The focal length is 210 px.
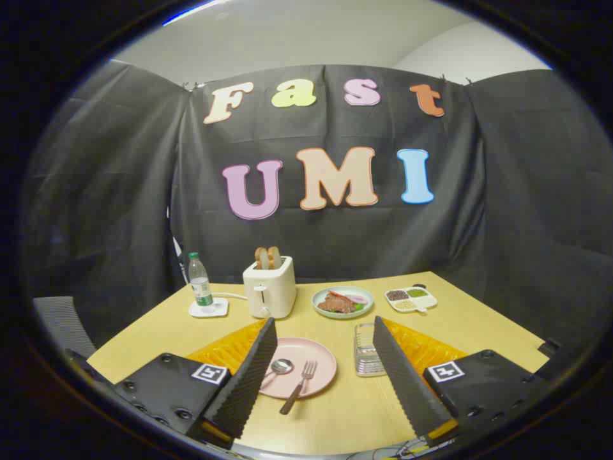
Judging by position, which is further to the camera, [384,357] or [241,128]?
[241,128]

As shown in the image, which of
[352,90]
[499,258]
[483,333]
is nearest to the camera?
[483,333]

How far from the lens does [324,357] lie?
372 mm

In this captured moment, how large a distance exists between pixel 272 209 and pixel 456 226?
0.91 meters

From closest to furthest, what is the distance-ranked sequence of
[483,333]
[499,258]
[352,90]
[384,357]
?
[384,357]
[483,333]
[499,258]
[352,90]

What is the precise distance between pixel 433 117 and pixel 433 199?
0.54 meters

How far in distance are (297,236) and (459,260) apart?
2.749 ft

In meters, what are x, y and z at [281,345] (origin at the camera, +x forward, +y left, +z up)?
(0.423, 0.067, -0.313)

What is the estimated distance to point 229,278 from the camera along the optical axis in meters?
0.99

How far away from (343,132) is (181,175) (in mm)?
851

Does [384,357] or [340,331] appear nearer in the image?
[384,357]

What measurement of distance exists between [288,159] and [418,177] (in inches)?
24.25

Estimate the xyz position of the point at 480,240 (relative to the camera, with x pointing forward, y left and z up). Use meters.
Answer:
(0.814, -0.905, -0.053)

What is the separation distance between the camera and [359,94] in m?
0.84

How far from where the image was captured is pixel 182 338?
1.441 ft

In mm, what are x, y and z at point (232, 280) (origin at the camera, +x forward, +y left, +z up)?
(990, 384, -286)

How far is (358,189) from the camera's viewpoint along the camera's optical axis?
35.37 inches

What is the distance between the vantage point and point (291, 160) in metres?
0.91

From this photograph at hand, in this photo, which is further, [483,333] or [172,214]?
[172,214]

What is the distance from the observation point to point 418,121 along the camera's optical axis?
2.709 feet

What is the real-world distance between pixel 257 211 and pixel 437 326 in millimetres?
877

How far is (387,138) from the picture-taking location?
85.6 centimetres

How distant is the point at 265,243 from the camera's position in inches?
38.04
